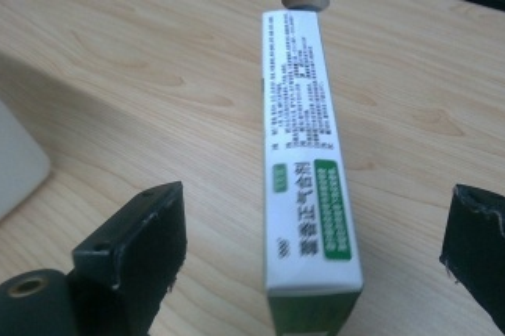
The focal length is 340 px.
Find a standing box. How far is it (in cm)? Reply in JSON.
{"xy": [305, 149], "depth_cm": 11.9}
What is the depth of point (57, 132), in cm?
24.8
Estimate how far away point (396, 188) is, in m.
0.222
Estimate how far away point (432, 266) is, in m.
0.193
